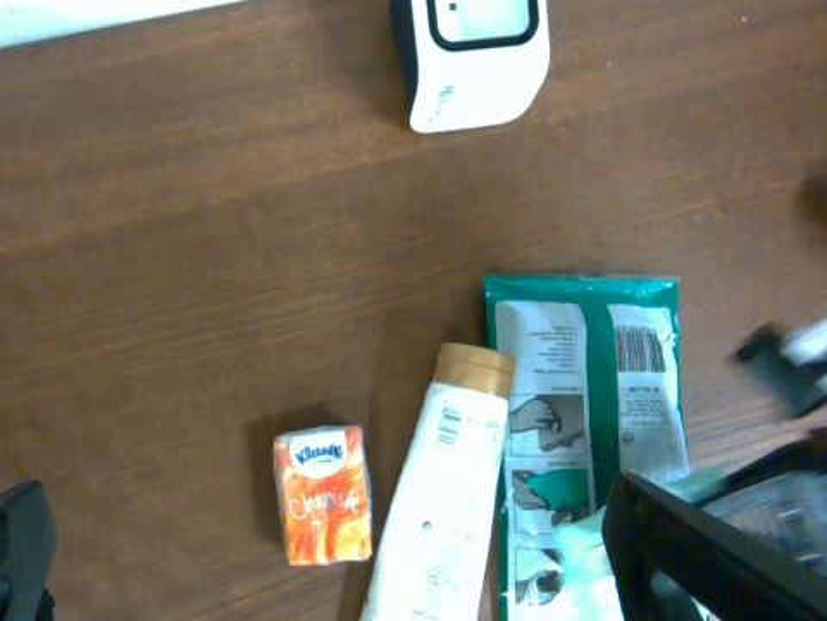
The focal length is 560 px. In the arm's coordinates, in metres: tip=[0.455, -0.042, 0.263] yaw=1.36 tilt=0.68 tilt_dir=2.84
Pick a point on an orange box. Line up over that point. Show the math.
Orange box: pixel (321, 471)
Spot straight below the gripper: (299, 456)
Gap right in the picture ≈ 0.014 m
Gap up in the picture ≈ -0.009 m
Picture right, in the arm's axes = (cos(yaw), sin(yaw)) = (cos(1.36), sin(1.36)) = (0.209, 0.978)
Picture up, in the arm's axes = (-sin(yaw), cos(yaw)) = (-0.978, 0.209)
Move = gap right · picture right + gap up · picture up = 0.014 · (0.209, 0.978) + (-0.009) · (-0.978, 0.209) = (0.012, 0.012) m
Goal = tip + move = (0.455, -0.042) + (0.012, 0.012) = (0.467, -0.030) m
Distance to move = √(0.012² + 0.012²) = 0.017 m
Lined up to begin with (within 0.02 m)? 0.017 < 0.02, so yes
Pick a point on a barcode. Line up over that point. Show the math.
Barcode: pixel (638, 347)
Spot straight below the gripper: (299, 456)
Gap right in the picture ≈ 0.228 m
Gap up in the picture ≈ 0.071 m
Picture right, in the arm's axes = (cos(yaw), sin(yaw)) = (cos(1.36), sin(1.36)) = (0.209, 0.978)
Picture up, in the arm's axes = (-sin(yaw), cos(yaw)) = (-0.978, 0.209)
Move = gap right · picture right + gap up · picture up = 0.228 · (0.209, 0.978) + 0.071 · (-0.978, 0.209) = (-0.022, 0.238) m
Goal = tip + move = (0.455, -0.042) + (-0.022, 0.238) = (0.433, 0.196) m
Distance to move = √((-0.022)² + 0.238²) = 0.239 m
Lined up to begin with (within 0.02 m)? 0.239 ≥ 0.02, so no
